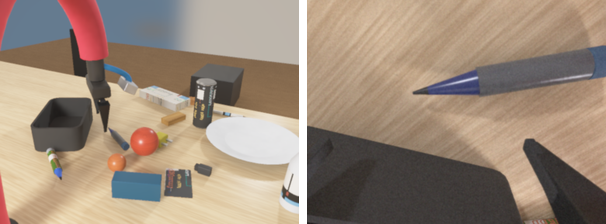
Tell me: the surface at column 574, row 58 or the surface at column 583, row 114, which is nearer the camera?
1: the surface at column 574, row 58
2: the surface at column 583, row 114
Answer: 1
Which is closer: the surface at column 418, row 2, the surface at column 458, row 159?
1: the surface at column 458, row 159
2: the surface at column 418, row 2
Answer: 2
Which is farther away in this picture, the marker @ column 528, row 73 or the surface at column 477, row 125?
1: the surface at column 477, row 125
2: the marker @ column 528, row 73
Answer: 1
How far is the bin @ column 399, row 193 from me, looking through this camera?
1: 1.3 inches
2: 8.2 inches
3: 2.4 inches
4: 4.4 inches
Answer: 4
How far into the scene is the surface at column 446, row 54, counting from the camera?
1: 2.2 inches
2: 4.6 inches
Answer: 2
